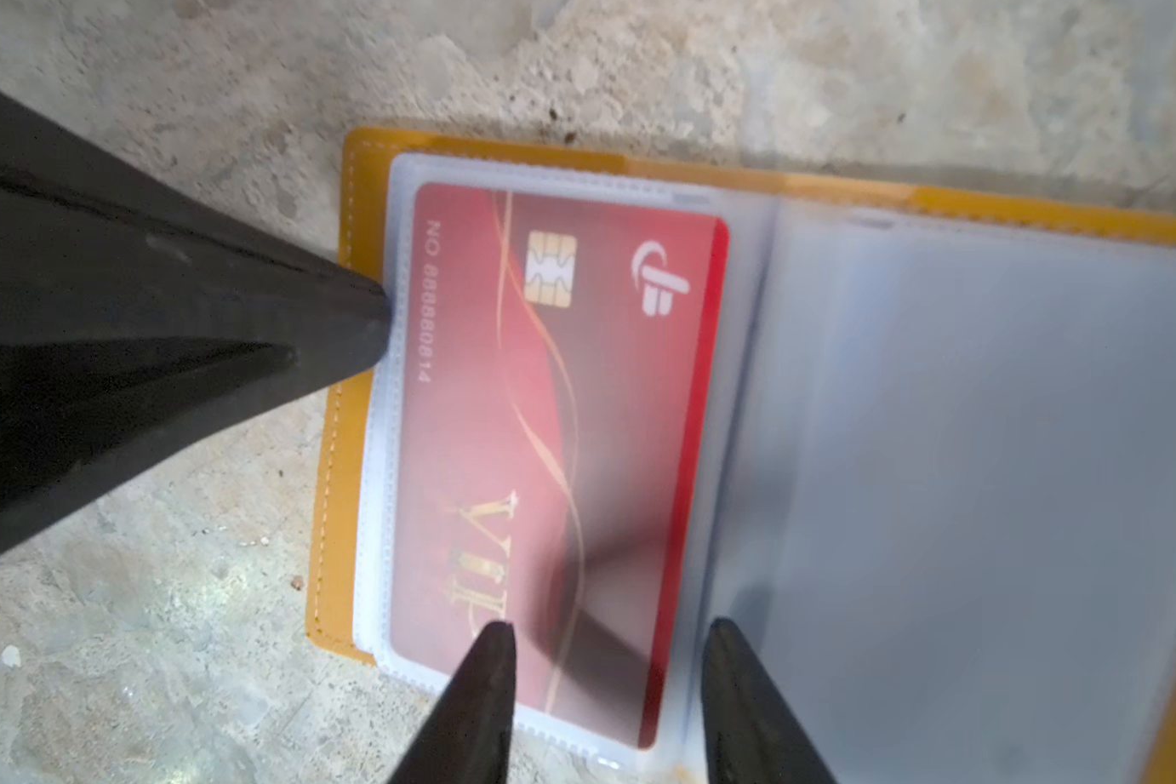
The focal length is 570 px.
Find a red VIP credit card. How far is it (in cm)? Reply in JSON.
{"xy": [562, 296], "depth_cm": 9.5}
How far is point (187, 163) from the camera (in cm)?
13.0
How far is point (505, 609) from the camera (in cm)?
10.4
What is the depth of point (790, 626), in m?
0.093
